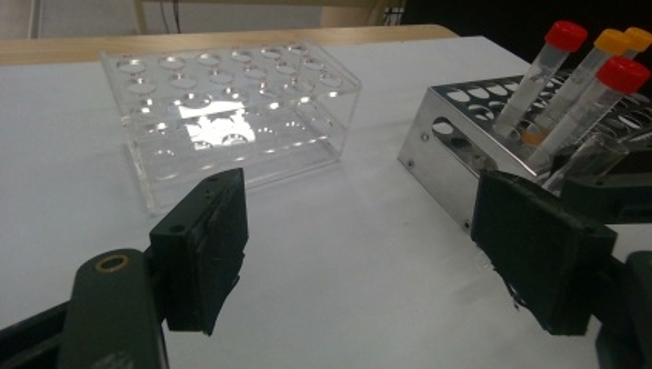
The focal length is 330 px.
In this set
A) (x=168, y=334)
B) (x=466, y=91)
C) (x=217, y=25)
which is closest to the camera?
(x=168, y=334)

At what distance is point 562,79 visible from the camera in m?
0.317

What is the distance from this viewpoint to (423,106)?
0.263 m

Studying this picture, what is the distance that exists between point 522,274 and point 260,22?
2462mm

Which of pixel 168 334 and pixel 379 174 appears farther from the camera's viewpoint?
pixel 379 174

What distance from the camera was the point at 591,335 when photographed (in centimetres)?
21.4

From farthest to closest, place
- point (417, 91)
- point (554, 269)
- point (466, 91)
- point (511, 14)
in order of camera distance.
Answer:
point (511, 14) > point (417, 91) > point (466, 91) > point (554, 269)

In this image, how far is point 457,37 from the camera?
62.5 centimetres

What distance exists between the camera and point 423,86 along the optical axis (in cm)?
41.8

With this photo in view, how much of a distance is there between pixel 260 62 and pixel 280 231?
122 millimetres

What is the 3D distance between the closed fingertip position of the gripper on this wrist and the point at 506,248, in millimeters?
47

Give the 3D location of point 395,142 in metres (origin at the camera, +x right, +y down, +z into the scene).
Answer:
(0.068, -0.041, 0.324)

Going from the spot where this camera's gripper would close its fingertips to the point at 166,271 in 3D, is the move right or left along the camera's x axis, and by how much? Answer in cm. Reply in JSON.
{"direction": "left", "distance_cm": 4.3}

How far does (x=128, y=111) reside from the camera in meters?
0.176

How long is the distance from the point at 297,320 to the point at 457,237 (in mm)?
137

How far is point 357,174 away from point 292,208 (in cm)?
6.8

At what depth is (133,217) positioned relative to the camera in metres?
0.213

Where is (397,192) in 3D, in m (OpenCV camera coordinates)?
(0.059, 0.007, 0.274)

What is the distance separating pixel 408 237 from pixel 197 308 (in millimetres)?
192

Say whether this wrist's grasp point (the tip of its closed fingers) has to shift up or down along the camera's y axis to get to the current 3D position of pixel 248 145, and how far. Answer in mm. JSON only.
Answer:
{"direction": "up", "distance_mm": 34}

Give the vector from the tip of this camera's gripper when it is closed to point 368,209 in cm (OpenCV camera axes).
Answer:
(2.3, 1.2, 14.2)

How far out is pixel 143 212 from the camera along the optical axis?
21.7 centimetres

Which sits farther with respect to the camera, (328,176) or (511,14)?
(511,14)

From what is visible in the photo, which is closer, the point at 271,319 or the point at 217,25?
the point at 271,319

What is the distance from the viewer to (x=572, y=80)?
0.278 meters

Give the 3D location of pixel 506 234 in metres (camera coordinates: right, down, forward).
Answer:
(0.047, 0.013, 0.086)

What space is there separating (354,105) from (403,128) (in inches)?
4.35
